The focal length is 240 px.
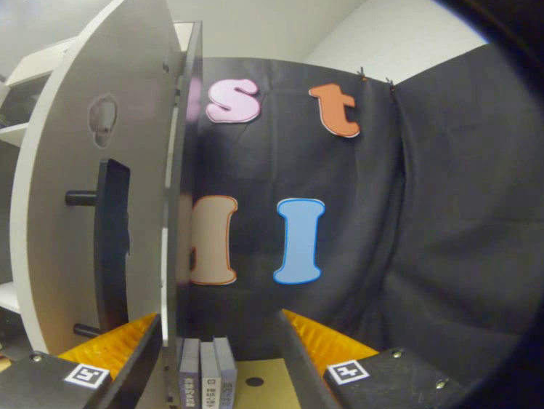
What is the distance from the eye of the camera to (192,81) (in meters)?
0.36

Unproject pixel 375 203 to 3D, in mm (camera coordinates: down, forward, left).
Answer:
(-9, 780, -378)

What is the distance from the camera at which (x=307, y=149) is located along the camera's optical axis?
0.78 meters

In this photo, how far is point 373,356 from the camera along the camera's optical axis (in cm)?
7.5

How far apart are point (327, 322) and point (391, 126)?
2.955ft

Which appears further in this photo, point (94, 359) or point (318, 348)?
point (318, 348)

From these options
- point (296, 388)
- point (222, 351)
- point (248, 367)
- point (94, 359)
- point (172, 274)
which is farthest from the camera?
point (248, 367)

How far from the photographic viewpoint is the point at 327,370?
0.07 m

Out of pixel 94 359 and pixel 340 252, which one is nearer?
pixel 94 359

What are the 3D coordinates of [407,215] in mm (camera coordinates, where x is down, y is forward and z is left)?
(35, 779, -522)

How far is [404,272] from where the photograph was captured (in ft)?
2.42

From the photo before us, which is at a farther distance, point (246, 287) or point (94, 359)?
point (246, 287)

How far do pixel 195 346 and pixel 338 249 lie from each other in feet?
1.83

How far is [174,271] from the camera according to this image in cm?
30.4

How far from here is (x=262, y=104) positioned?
76.8cm

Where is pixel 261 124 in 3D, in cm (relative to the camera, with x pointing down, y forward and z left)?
(-31.1, 75.6, 2.3)

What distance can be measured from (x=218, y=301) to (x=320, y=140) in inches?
27.92

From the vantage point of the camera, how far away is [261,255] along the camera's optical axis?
0.72 meters

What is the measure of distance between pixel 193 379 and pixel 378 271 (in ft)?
2.45

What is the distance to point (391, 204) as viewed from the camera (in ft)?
2.64

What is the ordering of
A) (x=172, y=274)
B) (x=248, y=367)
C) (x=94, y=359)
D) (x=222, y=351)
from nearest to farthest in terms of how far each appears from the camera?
(x=94, y=359) < (x=172, y=274) < (x=222, y=351) < (x=248, y=367)

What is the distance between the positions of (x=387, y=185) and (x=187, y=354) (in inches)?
33.31

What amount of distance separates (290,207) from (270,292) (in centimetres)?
31.8
